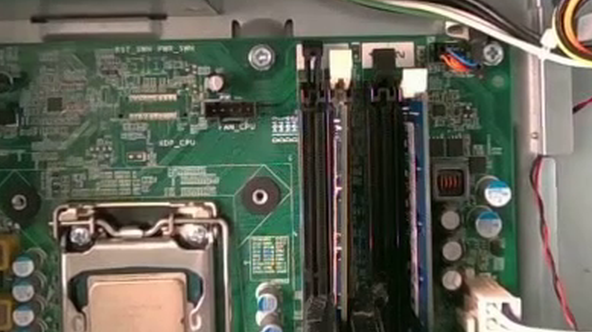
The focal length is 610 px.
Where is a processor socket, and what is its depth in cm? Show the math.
Location: (133, 320)
Opposite edges: (63, 311), (228, 301)
Apparent size = √((228 − 63)² + (311 − 301)²) = 165 px
Real size ≈ 5.0 cm
Depth = focal length × real size ÷ apparent size = 610 × 5.0 ÷ 165 = 18.5 cm
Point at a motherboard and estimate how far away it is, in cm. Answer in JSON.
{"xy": [127, 124], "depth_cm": 18.8}
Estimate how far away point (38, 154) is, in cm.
18.7
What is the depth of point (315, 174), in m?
0.171
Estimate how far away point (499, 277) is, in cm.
18.1
